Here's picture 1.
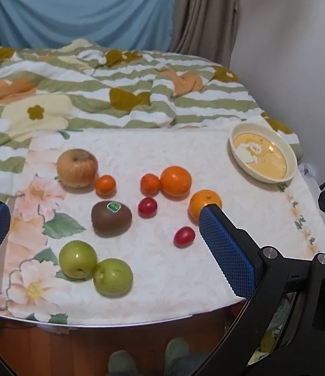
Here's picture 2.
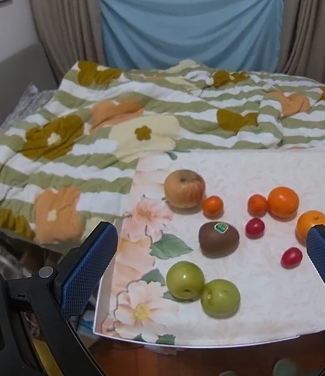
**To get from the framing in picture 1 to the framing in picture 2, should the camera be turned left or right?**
left

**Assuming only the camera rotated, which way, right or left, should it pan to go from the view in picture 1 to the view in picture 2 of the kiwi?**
left

